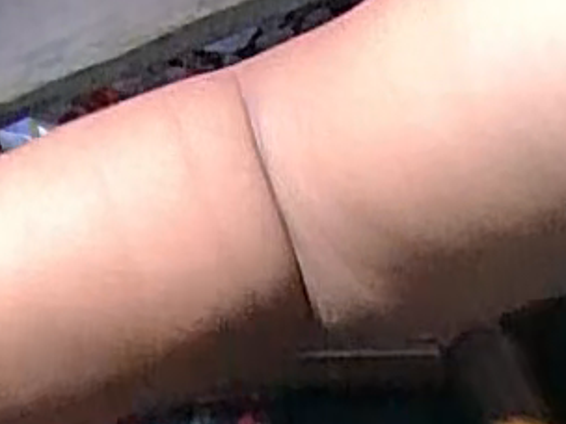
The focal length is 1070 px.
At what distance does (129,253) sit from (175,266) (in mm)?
14

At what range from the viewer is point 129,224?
0.302 m

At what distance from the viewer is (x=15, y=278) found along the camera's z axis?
289mm

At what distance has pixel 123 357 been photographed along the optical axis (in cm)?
30.6

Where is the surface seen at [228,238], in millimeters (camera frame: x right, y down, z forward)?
(-16, 8, 310)

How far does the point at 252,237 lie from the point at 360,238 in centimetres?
3.2

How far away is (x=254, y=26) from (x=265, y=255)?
1.876 feet

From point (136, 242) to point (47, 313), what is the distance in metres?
0.032

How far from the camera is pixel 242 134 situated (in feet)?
1.053

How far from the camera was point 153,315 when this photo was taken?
30.6 centimetres

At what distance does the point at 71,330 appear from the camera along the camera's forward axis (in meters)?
0.295

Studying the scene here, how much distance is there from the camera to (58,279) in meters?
0.292

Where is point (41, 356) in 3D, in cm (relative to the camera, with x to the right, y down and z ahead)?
(-6.6, 3.9, 29.3)

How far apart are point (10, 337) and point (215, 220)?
0.066m

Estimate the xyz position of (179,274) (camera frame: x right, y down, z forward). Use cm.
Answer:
(-2.9, 1.8, 30.6)

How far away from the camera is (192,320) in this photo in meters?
0.312

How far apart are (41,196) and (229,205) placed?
54 millimetres

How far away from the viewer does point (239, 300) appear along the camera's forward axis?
317 millimetres
